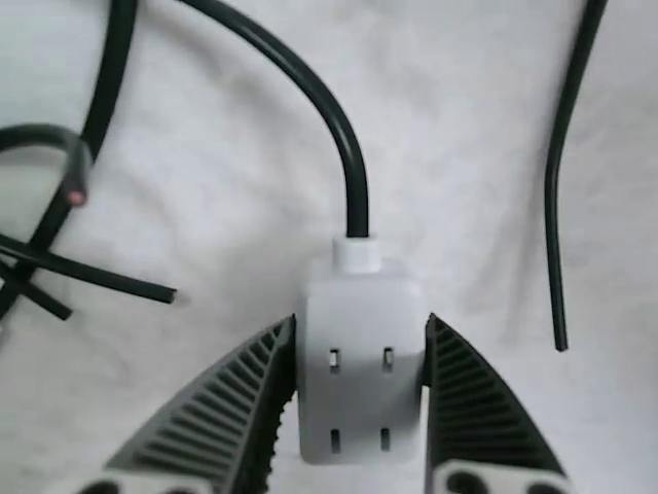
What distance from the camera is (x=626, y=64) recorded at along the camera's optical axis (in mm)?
118

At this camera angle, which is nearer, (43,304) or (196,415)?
(196,415)

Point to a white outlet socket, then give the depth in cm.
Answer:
(360, 391), 10.8 cm

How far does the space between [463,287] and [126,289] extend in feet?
0.337

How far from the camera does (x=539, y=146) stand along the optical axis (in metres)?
0.127

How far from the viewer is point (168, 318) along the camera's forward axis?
15.0 centimetres

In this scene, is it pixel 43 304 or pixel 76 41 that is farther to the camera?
pixel 43 304

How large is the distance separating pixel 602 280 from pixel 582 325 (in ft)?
0.058

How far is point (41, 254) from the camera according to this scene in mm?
134

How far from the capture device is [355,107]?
0.396 ft

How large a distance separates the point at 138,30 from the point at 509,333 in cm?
14.1

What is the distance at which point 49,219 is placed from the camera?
128 millimetres

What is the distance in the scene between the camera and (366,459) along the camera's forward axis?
0.364 feet

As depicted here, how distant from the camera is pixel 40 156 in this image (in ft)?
0.409

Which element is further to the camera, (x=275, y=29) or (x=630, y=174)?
(x=630, y=174)

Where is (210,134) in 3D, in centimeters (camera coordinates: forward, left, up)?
(12.3, 3.2, 3.0)

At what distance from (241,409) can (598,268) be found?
11.8 cm

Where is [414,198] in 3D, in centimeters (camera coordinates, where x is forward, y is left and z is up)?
(13.3, -2.4, 1.4)
